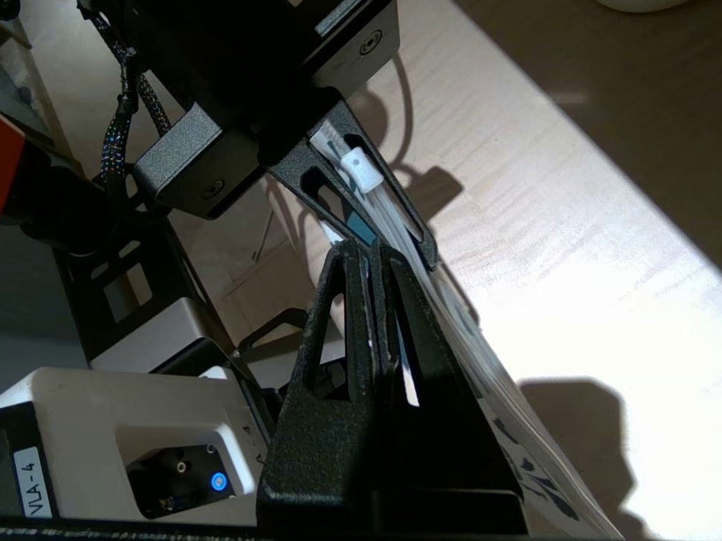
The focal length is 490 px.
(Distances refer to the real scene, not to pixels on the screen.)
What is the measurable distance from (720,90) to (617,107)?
52mm

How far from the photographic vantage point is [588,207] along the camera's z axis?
0.304 metres

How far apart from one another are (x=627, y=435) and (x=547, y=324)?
70mm

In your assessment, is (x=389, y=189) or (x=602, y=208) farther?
(x=602, y=208)

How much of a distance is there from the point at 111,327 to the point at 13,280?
0.695 metres

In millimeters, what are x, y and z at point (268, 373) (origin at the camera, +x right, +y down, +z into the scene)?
(-171, 190, 888)

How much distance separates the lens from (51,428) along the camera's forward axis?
24.1 centimetres

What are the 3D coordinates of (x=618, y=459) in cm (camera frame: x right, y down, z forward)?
(13.7, 10.1, 26.8)

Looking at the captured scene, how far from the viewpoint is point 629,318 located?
0.929 ft

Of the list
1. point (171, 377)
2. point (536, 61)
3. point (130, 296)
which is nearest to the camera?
point (536, 61)

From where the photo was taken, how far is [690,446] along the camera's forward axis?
10.23 inches

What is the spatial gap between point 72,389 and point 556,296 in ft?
0.953

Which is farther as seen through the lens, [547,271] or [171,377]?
[171,377]

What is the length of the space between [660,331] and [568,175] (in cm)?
10.5

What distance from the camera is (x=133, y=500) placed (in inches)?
10.43

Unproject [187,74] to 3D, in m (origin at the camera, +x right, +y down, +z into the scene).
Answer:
(-0.059, -0.067, 0.162)

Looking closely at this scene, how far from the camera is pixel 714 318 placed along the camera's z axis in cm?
27.0

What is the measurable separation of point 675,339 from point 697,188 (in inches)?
3.41

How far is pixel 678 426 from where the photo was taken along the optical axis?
0.264 metres

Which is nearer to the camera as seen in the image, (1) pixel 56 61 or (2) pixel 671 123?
(2) pixel 671 123

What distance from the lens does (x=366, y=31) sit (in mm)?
167

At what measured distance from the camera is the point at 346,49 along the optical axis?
16.7cm

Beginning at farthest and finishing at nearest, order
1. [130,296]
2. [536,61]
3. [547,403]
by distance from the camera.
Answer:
[130,296] > [536,61] > [547,403]
